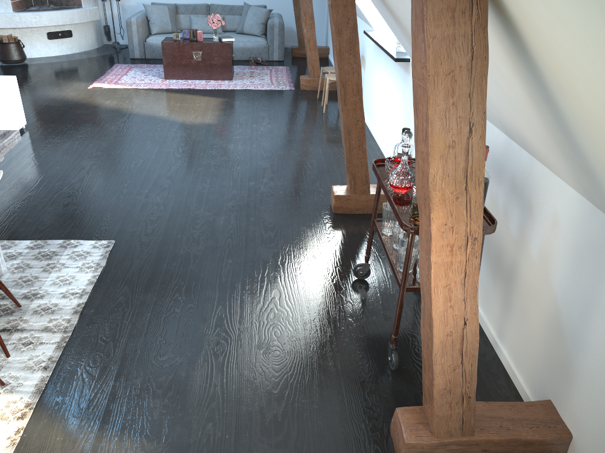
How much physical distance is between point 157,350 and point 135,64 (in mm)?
6611

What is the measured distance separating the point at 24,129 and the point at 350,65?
11.7 ft

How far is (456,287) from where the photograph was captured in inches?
63.4

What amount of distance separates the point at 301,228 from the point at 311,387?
1467mm

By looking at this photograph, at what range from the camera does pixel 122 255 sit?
325 cm

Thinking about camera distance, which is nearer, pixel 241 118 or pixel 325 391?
pixel 325 391

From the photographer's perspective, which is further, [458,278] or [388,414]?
[388,414]

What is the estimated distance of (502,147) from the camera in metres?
2.51

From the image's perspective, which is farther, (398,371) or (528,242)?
(398,371)

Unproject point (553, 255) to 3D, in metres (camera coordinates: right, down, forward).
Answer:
(0.97, 0.11, 2.07)

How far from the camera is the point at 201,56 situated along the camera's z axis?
714cm

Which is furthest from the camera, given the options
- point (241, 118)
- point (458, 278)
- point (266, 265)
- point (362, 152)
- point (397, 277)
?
point (241, 118)

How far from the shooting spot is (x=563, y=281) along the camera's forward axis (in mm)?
2001

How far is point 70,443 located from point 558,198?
208 centimetres

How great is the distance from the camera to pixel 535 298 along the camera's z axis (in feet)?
7.24

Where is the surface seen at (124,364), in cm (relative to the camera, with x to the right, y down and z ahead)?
(-80, 63, 242)

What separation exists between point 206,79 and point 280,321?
533 centimetres

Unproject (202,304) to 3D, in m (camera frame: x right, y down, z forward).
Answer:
(-0.53, 0.41, 2.83)

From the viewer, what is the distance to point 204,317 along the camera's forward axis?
8.97ft

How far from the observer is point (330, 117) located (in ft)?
19.4

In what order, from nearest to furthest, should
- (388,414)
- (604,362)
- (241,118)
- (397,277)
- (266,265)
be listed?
(604,362), (388,414), (397,277), (266,265), (241,118)

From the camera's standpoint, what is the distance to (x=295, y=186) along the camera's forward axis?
167 inches

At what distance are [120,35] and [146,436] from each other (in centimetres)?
868
